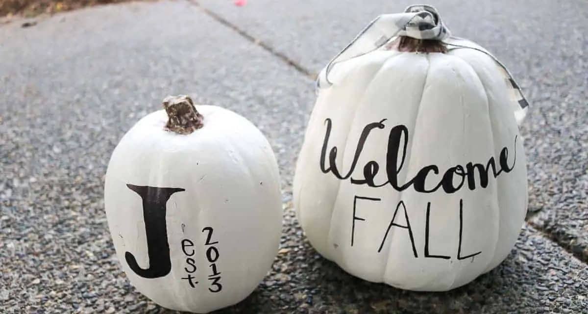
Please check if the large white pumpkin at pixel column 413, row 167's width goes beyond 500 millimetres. no
